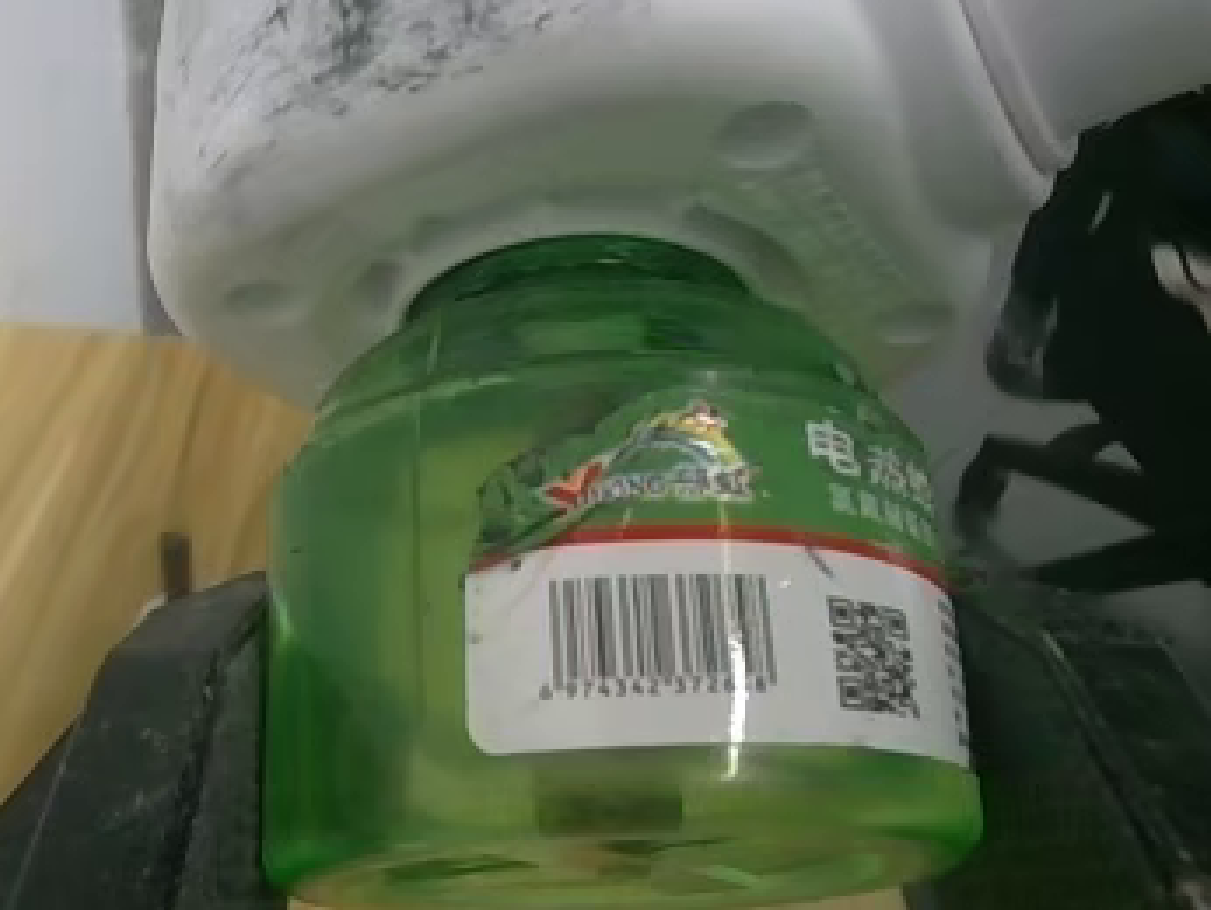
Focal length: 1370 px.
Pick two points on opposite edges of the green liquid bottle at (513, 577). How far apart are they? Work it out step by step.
Actual span ~ 3.8 cm
Edges: (271, 577), (939, 577)
Apparent span = 939 - 271 = 668 px
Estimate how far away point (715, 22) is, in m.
0.074
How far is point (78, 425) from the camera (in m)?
0.458
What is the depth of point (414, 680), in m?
0.071
